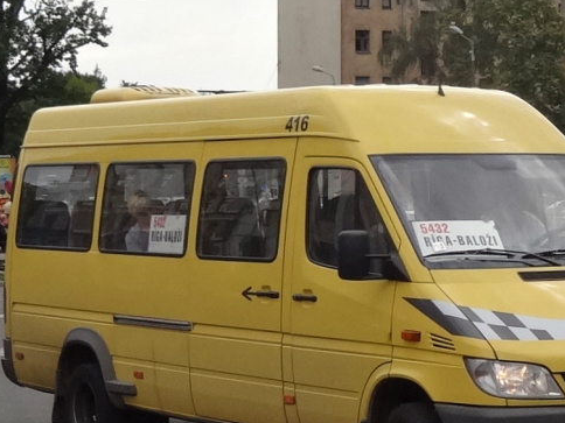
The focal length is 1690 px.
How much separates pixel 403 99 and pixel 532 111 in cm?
87

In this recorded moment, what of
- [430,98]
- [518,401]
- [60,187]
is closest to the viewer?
[518,401]

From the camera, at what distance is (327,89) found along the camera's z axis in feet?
31.1

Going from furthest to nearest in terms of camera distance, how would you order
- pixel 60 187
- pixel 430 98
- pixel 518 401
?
pixel 60 187, pixel 430 98, pixel 518 401

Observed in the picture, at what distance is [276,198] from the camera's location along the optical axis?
9635 millimetres

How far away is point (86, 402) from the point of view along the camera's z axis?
1129 centimetres

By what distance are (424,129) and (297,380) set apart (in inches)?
60.3

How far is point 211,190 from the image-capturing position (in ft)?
33.6

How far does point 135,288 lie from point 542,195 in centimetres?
286

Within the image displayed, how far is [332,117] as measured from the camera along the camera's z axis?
935 centimetres

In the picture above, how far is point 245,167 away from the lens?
9972mm

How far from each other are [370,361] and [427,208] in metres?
0.88

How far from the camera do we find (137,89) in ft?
39.5

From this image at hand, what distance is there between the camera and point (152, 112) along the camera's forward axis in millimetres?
11048

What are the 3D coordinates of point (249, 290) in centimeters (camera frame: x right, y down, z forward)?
(-19, 45, 965)

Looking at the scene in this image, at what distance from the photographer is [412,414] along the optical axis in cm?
836

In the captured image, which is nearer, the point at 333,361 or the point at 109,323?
the point at 333,361

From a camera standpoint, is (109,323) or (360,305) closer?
(360,305)

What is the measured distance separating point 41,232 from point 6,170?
41490 millimetres

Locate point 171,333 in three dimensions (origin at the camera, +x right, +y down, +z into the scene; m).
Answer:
(-0.67, 0.74, 10.31)

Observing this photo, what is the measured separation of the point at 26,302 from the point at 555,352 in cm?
507

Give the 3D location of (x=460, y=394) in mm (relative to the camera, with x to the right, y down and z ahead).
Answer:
(847, 870, 8091)

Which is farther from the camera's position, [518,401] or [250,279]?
[250,279]
